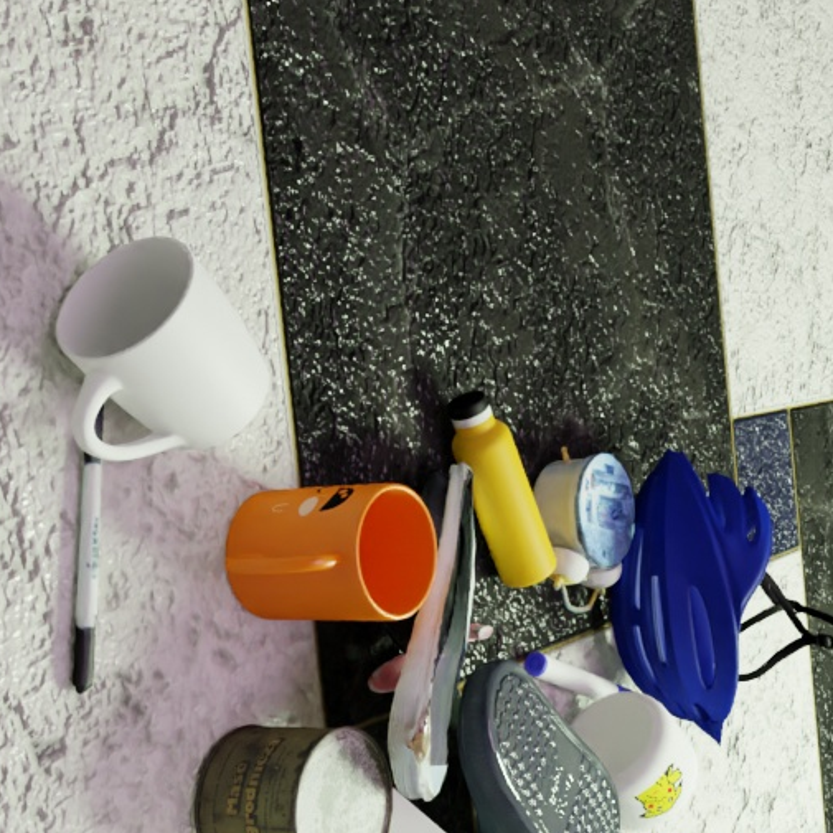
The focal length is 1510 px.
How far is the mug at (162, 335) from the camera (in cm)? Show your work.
Edges: (141, 238), (183, 445)
True size across the view ≈ 10.9 cm
Size in the image = √((183 - 141)² + (445 - 238)²) = 211 px
Depth = focal length · true size / size in the image = 1510 · 10.9 / 211 = 78.0 cm
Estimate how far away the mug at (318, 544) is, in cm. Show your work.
Edges: (224, 553), (436, 551)
True size across the view ≈ 12.1 cm
Size in the image = √((436 - 224)² + (553 - 551)²) = 212 px
Depth = focal length · true size / size in the image = 1510 · 12.1 / 212 = 86.2 cm
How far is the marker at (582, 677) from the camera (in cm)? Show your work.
Edges: (524, 656), (616, 694)
True size across the view ≈ 7.8 cm
Size in the image = √((616 - 524)² + (694 - 656)²) = 100 px
Depth = focal length · true size / size in the image = 1510 · 7.8 / 100 = 117.8 cm
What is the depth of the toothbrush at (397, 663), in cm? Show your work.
Edges: (369, 688), (485, 624)
True size across the view ≈ 9.0 cm
Size in the image = √((485 - 369)² + (688 - 624)²) = 132 px
Depth = focal length · true size / size in the image = 1510 · 9.0 / 132 = 103.0 cm
